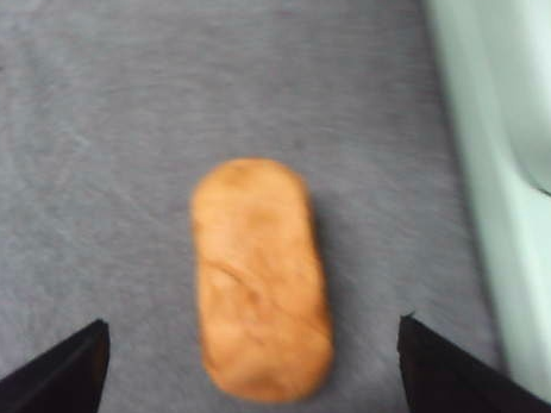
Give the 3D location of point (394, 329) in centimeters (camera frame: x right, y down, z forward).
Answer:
(5.3, 5.4, 24.0)

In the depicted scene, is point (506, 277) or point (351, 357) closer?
point (506, 277)

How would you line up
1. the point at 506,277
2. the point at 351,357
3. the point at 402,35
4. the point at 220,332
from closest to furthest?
the point at 220,332 → the point at 506,277 → the point at 351,357 → the point at 402,35

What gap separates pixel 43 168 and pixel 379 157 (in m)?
0.15

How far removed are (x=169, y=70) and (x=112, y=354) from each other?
0.13 m

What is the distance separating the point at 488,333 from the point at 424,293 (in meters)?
0.03

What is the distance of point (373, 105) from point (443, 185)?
50mm

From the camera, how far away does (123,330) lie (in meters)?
0.22

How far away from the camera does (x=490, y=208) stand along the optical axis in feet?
0.71

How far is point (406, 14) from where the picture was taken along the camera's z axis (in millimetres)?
274

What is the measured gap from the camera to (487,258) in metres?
0.23

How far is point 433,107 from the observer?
0.27m

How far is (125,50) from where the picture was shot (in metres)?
0.25

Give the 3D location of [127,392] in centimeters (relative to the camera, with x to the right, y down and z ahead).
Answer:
(-6.0, 7.6, 21.8)

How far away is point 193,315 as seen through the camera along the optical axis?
0.23 m

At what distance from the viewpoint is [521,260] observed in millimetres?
201

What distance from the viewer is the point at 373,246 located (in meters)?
0.25

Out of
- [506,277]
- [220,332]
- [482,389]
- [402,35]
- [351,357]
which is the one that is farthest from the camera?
[402,35]

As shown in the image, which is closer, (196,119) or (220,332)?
(220,332)

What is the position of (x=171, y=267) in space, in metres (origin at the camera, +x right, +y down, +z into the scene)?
(-0.045, 0.026, 0.231)

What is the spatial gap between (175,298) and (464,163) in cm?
14.0

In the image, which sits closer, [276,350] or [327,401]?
[276,350]

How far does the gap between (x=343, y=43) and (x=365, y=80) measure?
0.071 ft
